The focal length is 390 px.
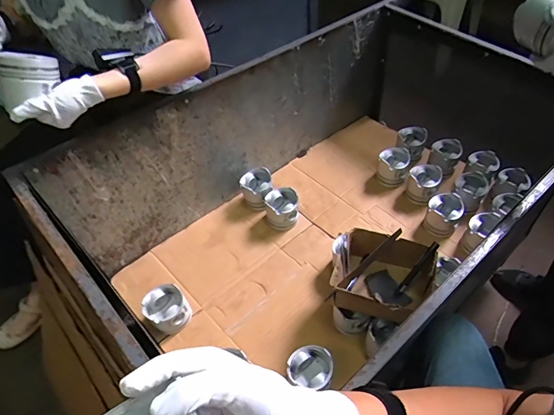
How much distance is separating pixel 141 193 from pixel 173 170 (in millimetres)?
93

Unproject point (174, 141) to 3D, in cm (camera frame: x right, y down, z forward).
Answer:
(-23.7, -15.2, 97.7)

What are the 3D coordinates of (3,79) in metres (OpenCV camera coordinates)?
(-0.432, -0.200, 0.704)

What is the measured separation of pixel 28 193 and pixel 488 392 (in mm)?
796

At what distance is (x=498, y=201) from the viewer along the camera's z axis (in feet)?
3.245

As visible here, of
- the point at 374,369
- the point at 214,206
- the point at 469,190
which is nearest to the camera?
the point at 374,369

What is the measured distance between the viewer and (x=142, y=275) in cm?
103.4

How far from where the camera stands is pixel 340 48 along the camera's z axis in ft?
3.737

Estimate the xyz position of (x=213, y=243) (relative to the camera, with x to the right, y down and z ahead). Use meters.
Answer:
(-0.170, 0.102, 1.099)

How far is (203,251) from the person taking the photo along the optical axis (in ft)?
3.545

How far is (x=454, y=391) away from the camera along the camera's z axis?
35.1cm

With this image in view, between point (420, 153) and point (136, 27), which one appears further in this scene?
point (420, 153)

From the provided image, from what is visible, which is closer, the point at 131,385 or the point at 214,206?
the point at 131,385

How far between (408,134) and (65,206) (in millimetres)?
959

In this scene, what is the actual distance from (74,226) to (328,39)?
0.796 m

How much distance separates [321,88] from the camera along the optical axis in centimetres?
119.1

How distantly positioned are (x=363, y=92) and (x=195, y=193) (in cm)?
65.5

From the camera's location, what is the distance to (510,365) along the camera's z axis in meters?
0.970

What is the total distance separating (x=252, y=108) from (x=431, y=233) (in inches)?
22.93

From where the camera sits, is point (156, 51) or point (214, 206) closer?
point (156, 51)

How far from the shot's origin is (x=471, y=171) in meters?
1.072

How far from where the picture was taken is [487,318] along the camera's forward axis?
116.8 centimetres

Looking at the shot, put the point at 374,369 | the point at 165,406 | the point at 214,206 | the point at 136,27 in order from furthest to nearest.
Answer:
the point at 214,206 > the point at 136,27 > the point at 374,369 > the point at 165,406
